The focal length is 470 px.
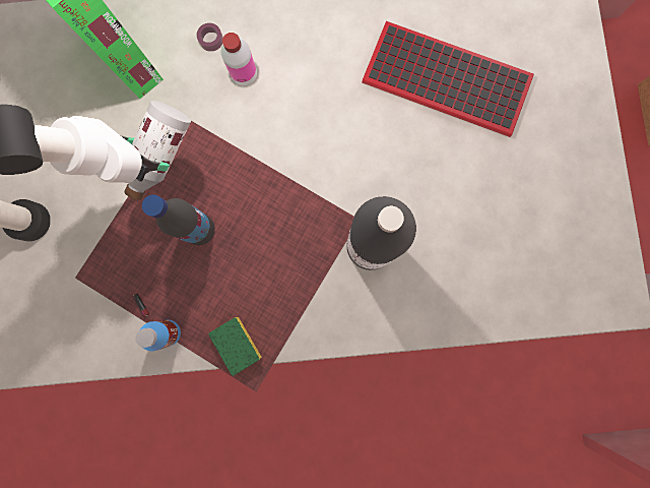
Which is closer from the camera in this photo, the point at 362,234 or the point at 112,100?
the point at 362,234

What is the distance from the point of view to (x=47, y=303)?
87.5 cm

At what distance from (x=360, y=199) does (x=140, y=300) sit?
0.445 metres

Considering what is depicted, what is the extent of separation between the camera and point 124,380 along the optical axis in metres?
1.750

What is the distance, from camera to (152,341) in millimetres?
760

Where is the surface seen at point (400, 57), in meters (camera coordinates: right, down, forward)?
(0.144, -0.356, 0.901)

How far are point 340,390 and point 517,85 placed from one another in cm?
122.7

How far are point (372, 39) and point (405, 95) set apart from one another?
0.136m

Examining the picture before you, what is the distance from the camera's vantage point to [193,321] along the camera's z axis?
86.6cm

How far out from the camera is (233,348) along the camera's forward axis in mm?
831

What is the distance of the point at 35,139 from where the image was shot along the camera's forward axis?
0.552m

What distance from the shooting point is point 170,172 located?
2.950 ft

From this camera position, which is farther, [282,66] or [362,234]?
[282,66]

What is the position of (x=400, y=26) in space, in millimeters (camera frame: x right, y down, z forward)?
(146, -419, 912)

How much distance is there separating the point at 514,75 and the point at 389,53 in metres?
0.240

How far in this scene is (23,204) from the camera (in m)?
0.861

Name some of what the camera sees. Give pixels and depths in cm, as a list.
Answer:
- keyboard (448, 78): 89.5 cm
- bottle (157, 142): 72.2 cm

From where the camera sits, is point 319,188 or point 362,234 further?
point 319,188
